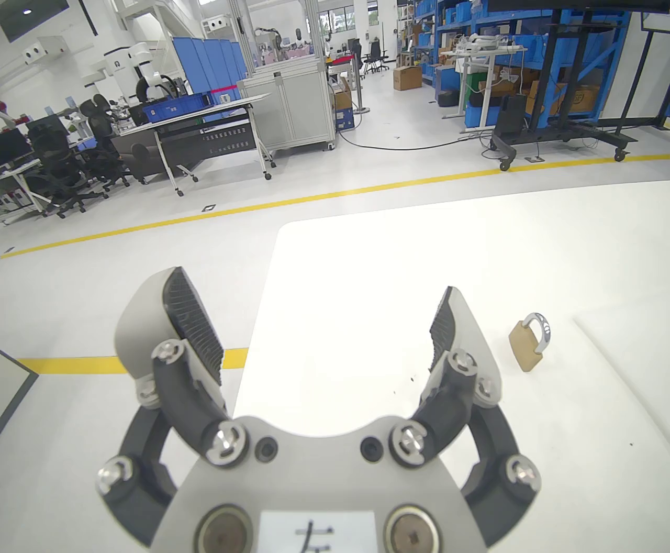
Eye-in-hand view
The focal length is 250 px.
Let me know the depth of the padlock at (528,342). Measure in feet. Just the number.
0.8
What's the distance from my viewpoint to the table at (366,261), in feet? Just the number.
1.4
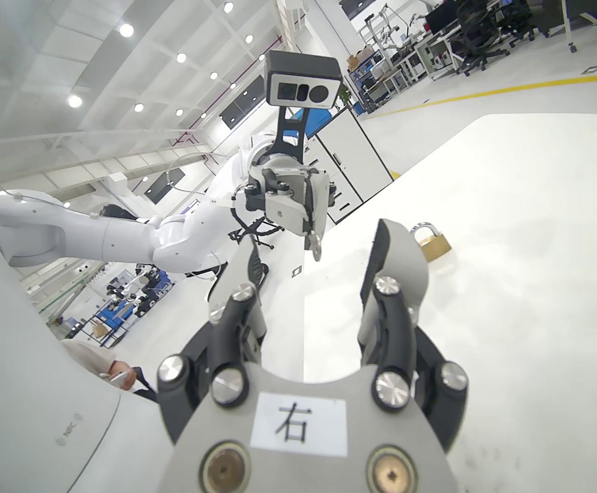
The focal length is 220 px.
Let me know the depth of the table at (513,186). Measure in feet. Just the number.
1.0
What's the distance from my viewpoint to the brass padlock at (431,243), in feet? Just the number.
1.0
